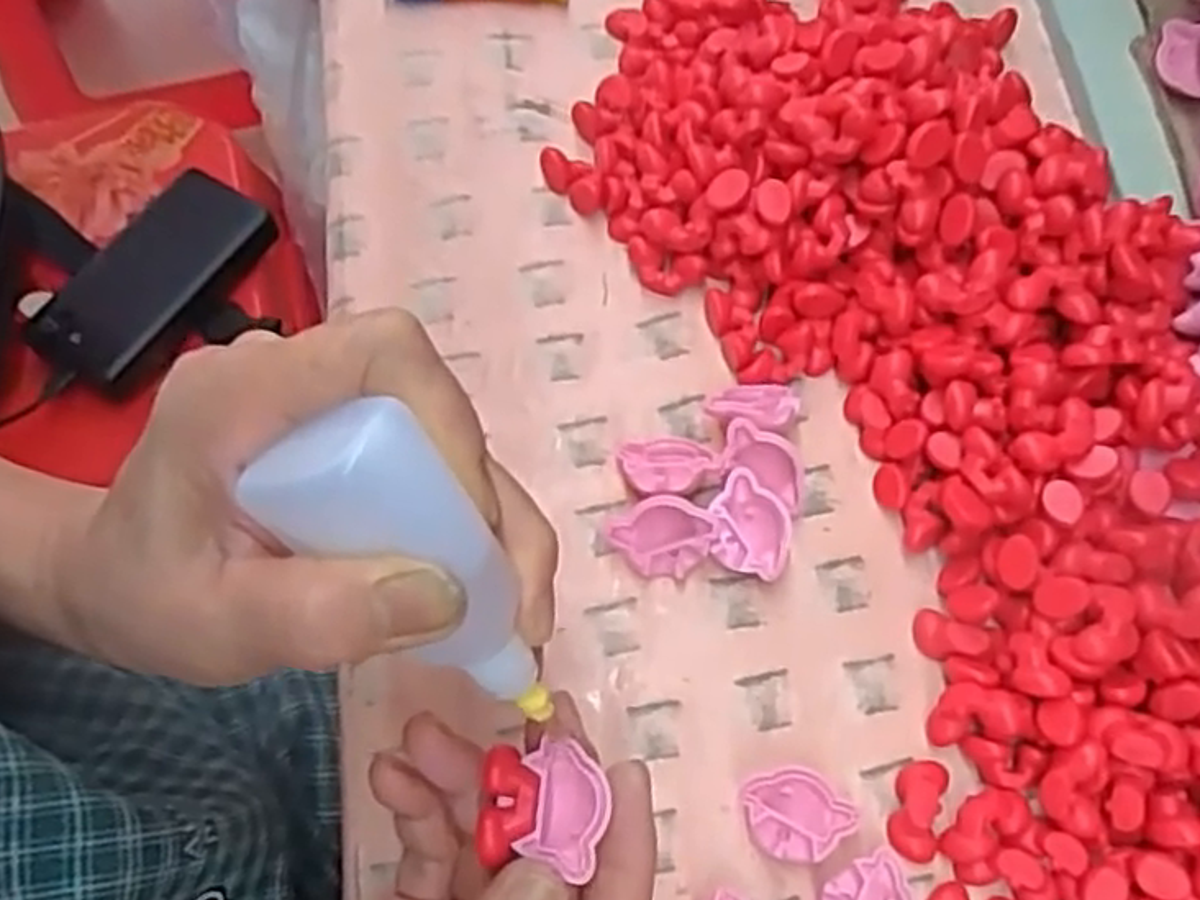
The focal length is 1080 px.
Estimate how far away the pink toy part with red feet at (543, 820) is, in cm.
28.6
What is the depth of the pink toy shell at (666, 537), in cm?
36.8
